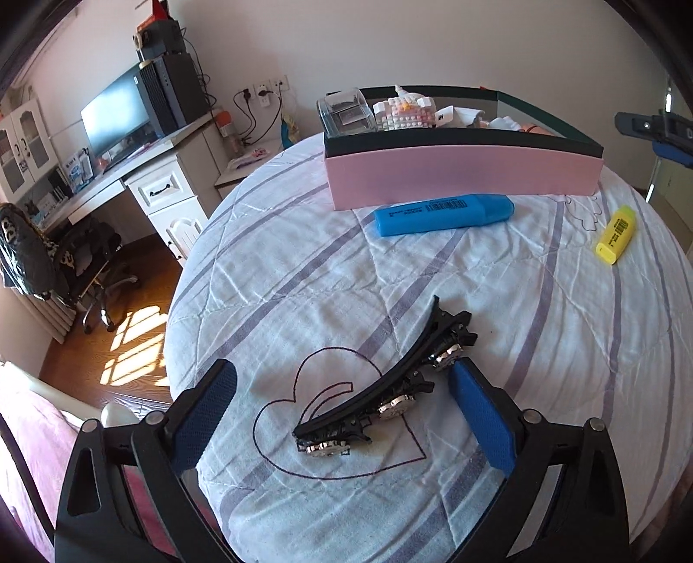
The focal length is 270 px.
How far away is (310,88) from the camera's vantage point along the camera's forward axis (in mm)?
1047

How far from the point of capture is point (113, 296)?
54.17 inches

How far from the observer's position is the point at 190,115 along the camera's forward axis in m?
0.85

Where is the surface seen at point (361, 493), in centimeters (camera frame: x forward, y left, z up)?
(7.8, -0.8, -7.8)

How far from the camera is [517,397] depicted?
8.9 centimetres

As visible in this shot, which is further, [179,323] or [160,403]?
[160,403]

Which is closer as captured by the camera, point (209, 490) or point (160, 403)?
point (209, 490)

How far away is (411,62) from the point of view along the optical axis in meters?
0.94

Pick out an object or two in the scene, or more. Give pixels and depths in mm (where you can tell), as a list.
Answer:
- monitor [115, 120]
- black hair clip [385, 385]: 98 mm
- blue highlighter [443, 213]: 161 mm
- bed [302, 268]: 161 mm

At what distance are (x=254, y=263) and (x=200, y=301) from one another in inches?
1.75

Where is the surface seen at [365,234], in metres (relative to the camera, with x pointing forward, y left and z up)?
(0.175, -0.016, 0.034)

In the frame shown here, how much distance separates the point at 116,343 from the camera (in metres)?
1.10

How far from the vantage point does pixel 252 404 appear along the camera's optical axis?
0.11 metres

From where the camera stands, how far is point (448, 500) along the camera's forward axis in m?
0.07

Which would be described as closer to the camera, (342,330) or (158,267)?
(342,330)

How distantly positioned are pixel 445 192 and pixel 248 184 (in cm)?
19.7

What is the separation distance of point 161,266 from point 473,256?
1.79 m

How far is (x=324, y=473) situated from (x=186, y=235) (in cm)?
119.9
